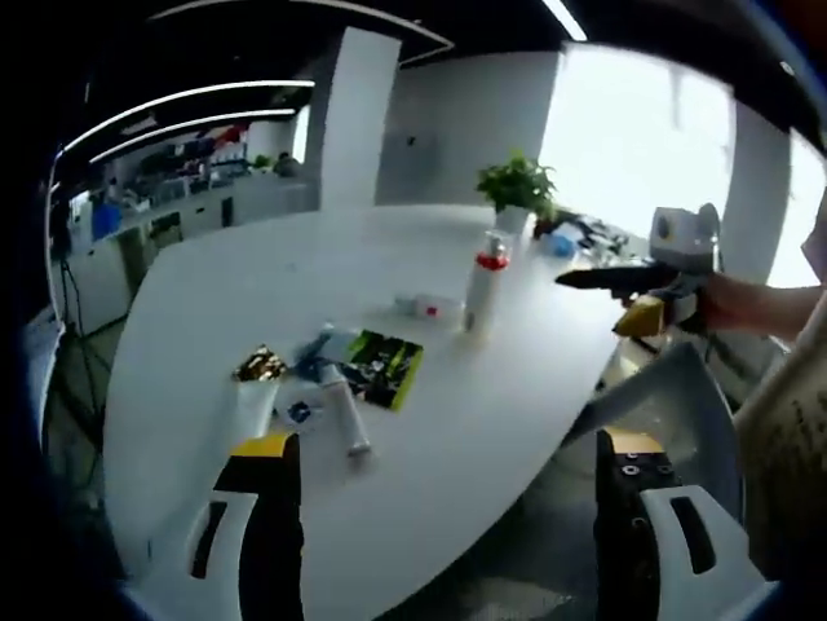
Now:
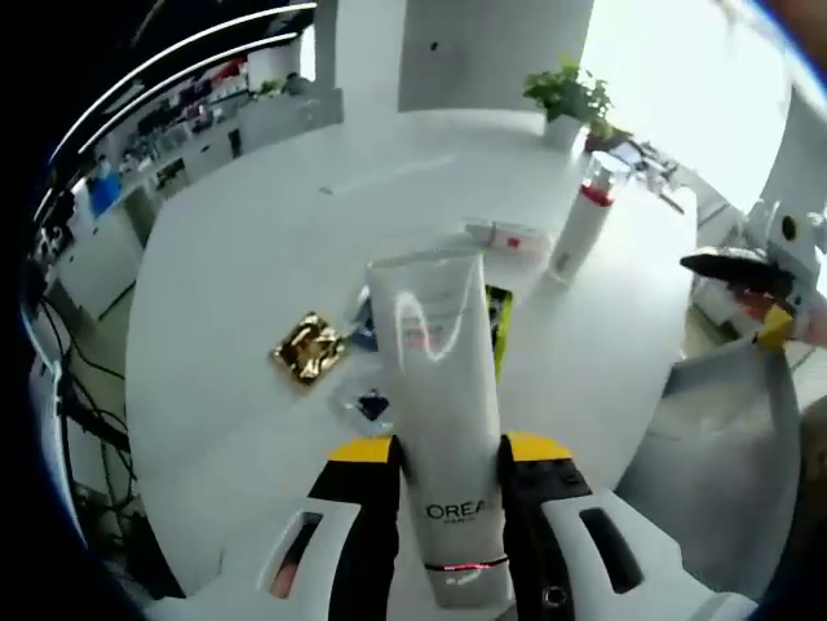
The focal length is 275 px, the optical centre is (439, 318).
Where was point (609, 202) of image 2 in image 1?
[500, 266]
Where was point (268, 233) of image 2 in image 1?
[244, 292]
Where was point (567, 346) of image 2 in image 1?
[468, 387]
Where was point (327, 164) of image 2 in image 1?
[299, 245]
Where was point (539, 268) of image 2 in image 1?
[453, 330]
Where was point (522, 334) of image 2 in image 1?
[427, 377]
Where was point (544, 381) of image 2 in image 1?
[441, 411]
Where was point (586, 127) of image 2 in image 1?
[532, 214]
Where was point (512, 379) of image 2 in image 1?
[412, 408]
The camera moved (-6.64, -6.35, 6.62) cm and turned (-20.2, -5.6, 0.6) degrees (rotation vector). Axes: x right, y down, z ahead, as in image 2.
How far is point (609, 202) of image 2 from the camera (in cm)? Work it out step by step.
Same point in image 1: (500, 266)
Lens distortion: too large to triangulate
Estimated depth ≈ 23.0 cm
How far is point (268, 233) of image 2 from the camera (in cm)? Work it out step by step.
Same point in image 1: (244, 292)
Lens distortion: too large to triangulate
Estimated depth ≈ 35.0 cm
